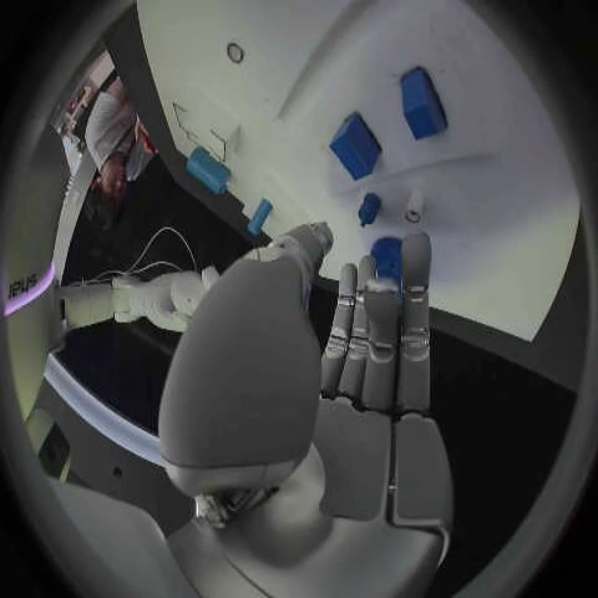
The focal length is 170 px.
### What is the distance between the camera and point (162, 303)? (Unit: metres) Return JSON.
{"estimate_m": 0.328}

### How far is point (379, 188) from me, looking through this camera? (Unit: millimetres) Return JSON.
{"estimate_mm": 94}

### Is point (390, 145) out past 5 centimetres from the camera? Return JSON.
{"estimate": true}

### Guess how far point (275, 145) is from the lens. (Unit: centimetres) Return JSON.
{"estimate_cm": 11.5}

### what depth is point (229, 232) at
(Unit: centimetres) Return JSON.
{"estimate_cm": 63.1}

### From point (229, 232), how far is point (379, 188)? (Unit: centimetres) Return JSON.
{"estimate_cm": 65.5}

